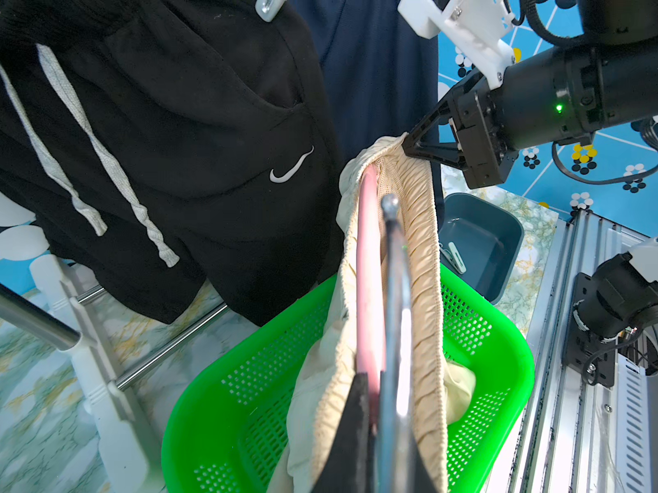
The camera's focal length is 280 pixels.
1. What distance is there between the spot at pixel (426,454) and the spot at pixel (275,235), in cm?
They're about 29.0 centimetres apart.
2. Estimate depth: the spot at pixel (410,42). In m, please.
0.296 metres.
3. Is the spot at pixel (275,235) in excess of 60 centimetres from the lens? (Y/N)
N
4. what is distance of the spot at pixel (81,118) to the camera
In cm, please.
27.1 centimetres.
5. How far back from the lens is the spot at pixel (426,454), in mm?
Somewhere near 113 millimetres.
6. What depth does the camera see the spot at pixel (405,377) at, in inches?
The spot at pixel (405,377) sits about 4.0 inches away.
